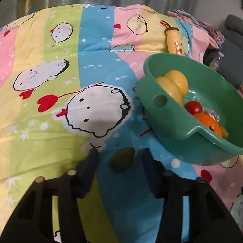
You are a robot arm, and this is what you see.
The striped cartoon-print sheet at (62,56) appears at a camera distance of 303 mm.
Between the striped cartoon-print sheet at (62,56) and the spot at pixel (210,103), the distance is 447 mm.
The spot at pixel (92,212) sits 83 mm from the camera.
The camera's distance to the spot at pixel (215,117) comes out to 142 mm.
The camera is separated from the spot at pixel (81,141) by 129 mm.
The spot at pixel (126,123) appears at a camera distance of 153 mm.
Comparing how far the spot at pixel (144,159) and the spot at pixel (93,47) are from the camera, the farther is the spot at pixel (93,47).
